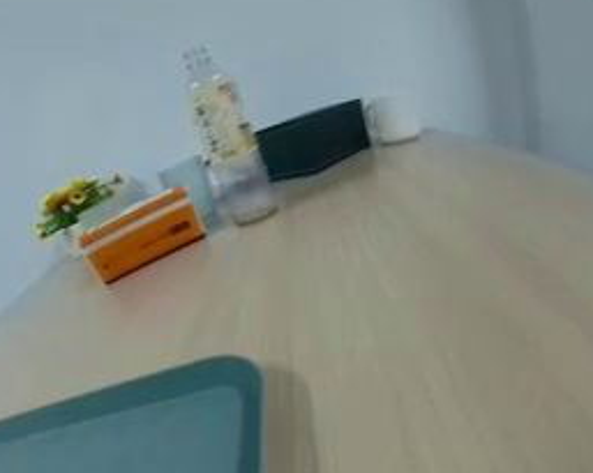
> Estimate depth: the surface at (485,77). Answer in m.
0.84
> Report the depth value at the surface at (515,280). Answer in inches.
7
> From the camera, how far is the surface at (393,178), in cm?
47
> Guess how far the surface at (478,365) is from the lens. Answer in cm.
14
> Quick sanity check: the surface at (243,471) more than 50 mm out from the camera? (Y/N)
Y
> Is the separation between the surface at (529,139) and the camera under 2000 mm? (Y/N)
Y
